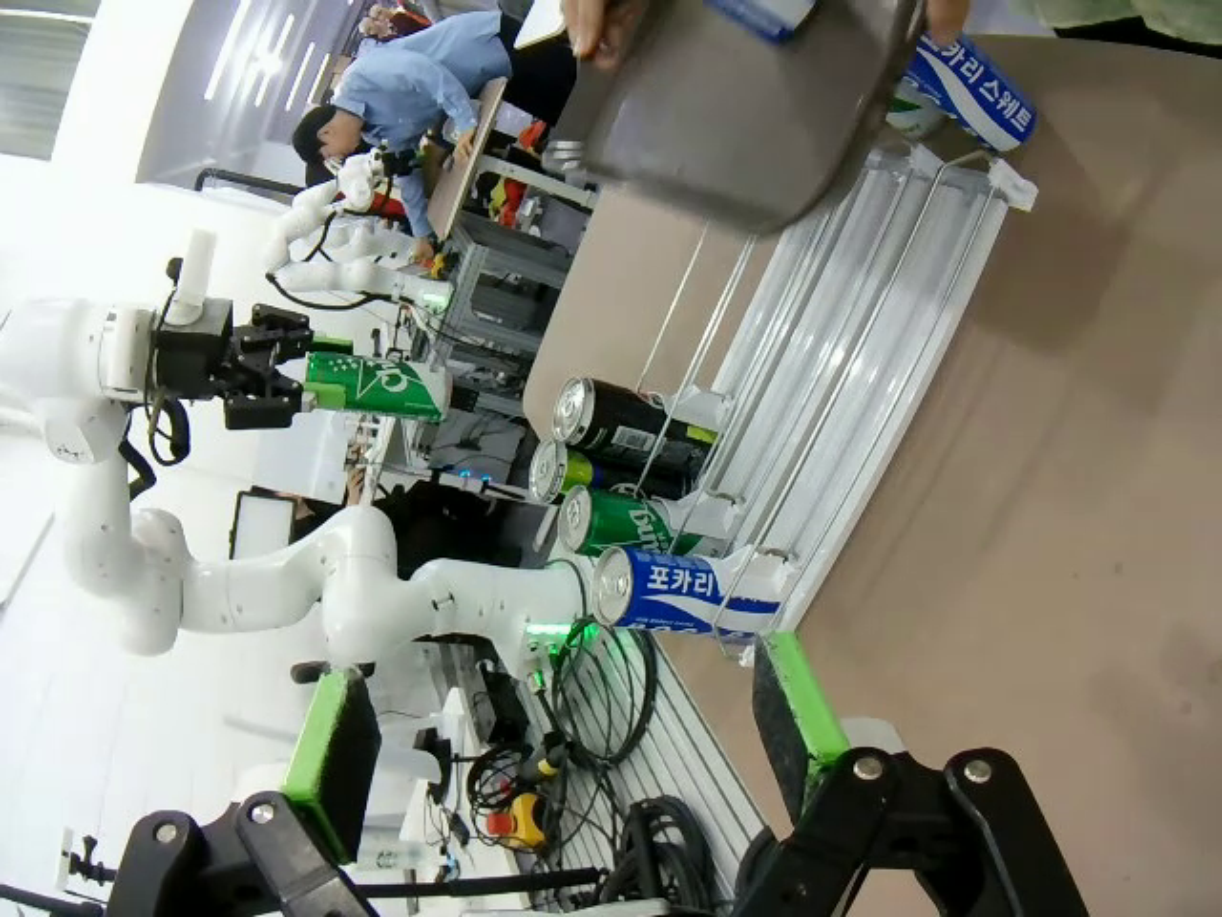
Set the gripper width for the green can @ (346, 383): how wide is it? ~4.8 cm.
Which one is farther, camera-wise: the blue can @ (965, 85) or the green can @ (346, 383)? The green can.
